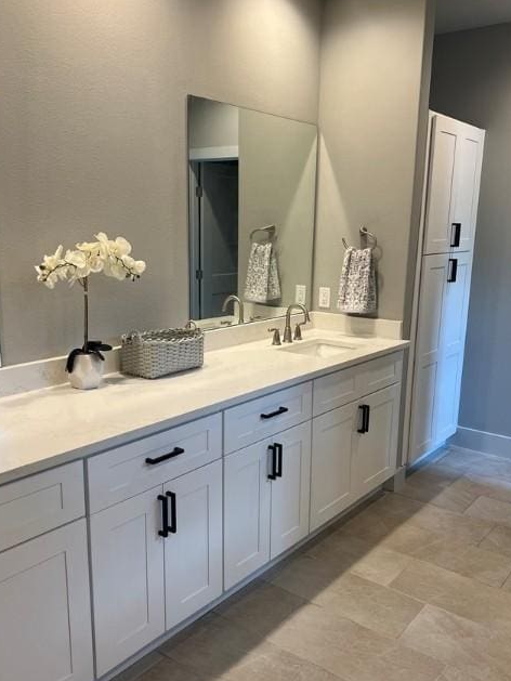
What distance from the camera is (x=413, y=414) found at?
349 cm

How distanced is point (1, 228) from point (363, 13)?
2232 mm

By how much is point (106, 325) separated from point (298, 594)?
4.38 feet

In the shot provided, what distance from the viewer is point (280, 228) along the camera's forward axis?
3.28 metres

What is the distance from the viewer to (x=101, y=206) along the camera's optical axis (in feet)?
7.58

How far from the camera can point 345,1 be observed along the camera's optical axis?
3.20 metres

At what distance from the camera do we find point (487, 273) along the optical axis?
3918 mm

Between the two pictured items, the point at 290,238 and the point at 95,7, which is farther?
the point at 290,238

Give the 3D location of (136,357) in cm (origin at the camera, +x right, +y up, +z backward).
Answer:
(-46, -7, -233)

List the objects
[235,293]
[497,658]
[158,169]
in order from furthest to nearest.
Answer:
1. [235,293]
2. [158,169]
3. [497,658]

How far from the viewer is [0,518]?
1.47 metres

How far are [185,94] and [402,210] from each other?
125 cm

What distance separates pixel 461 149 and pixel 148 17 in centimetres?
194

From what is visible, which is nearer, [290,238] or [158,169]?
[158,169]

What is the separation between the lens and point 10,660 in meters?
1.53

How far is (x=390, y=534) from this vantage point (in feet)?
9.62

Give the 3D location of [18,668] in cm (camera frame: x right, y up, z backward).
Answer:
(-62, -86, -156)

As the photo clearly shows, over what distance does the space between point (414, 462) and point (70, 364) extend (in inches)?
89.6

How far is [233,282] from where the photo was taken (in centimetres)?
299

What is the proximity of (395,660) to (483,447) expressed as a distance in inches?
90.4

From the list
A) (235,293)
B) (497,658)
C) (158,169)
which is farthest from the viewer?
(235,293)

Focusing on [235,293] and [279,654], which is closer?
[279,654]

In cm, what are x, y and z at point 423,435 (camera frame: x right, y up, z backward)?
(103, -58, -364)
